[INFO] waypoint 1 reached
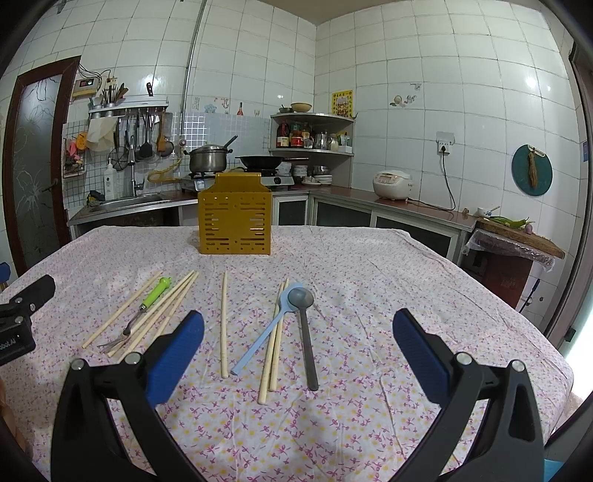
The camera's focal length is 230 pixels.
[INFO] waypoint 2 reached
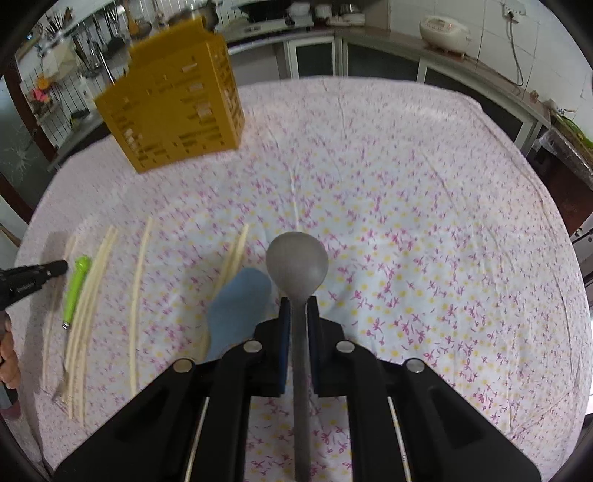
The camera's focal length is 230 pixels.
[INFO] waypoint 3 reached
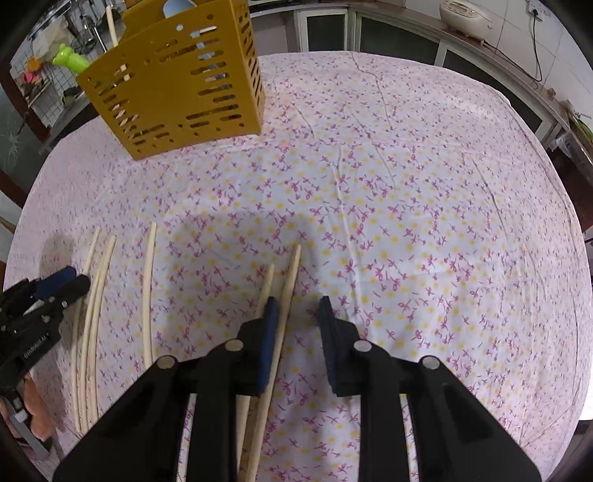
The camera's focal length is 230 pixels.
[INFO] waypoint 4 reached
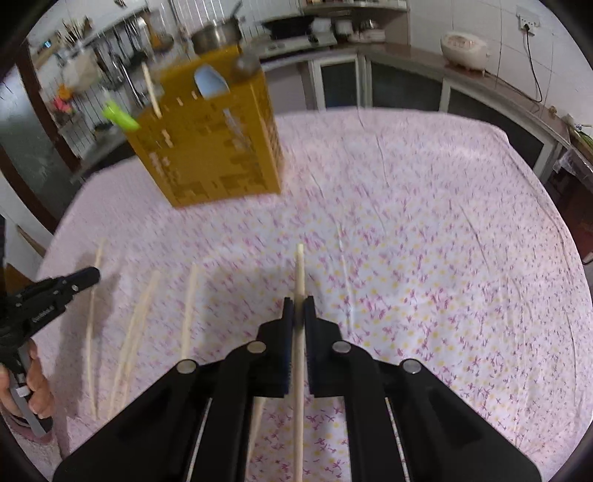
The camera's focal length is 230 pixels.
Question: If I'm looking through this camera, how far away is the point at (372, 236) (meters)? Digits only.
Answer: 0.21

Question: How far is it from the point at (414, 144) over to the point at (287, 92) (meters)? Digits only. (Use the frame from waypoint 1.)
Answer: 1.29

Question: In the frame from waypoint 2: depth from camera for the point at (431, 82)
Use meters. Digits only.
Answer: 0.66

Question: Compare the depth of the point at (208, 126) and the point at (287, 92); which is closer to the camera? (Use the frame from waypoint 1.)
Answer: point at (208, 126)

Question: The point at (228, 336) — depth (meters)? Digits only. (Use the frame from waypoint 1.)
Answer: 0.25

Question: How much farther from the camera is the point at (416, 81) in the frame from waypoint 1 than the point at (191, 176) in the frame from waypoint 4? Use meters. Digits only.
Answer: 1.05

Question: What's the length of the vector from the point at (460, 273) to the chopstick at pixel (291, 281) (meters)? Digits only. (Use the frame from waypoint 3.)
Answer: 0.12

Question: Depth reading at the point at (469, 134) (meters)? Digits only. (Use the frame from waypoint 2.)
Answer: 0.23

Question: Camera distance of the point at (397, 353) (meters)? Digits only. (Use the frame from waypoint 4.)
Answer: 0.14

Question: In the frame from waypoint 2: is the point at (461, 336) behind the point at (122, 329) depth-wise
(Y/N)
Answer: N

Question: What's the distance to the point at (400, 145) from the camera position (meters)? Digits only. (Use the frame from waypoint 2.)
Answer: 0.22

